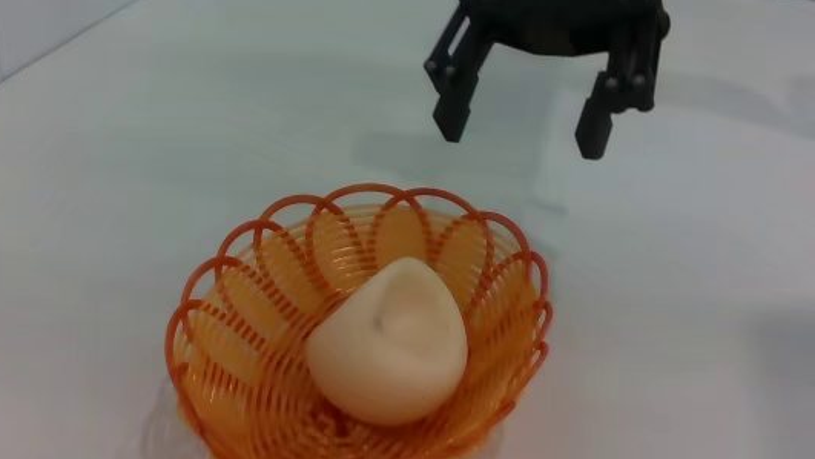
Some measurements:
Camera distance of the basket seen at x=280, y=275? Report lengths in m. 0.403 m.
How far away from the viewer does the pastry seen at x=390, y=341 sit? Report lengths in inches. 13.5 in.
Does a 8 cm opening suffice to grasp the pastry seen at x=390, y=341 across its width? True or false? True.
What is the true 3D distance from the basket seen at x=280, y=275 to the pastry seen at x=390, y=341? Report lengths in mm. 75 mm.
